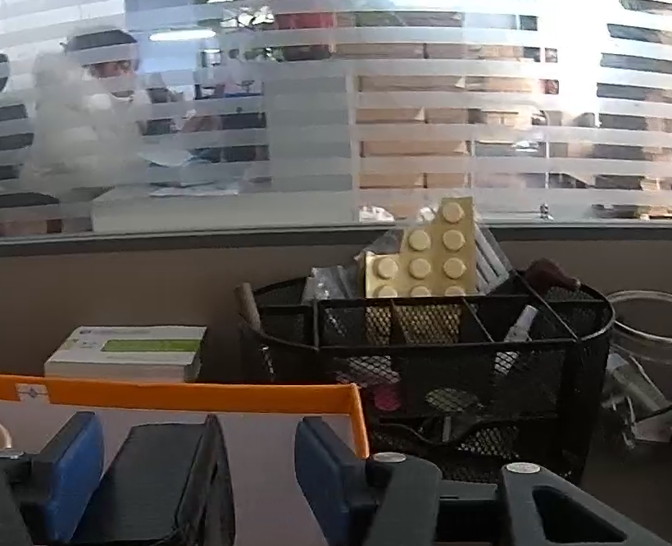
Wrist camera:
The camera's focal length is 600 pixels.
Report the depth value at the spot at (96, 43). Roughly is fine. 34 cm
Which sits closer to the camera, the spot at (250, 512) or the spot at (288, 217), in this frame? the spot at (250, 512)
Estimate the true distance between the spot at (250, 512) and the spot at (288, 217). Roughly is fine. 19 cm
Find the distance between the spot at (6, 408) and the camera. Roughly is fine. 24 cm
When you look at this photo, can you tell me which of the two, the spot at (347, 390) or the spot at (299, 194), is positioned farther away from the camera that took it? the spot at (299, 194)
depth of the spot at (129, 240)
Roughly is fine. 37 cm
